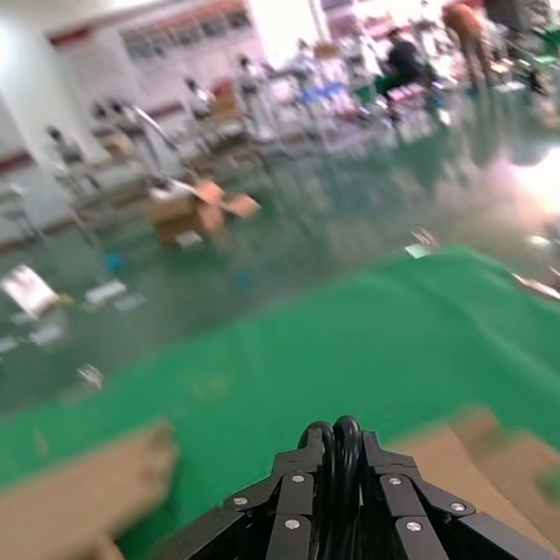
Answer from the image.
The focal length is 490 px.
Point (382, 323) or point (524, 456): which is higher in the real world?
Point (524, 456) is higher.
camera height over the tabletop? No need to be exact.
It's 13 inches up.
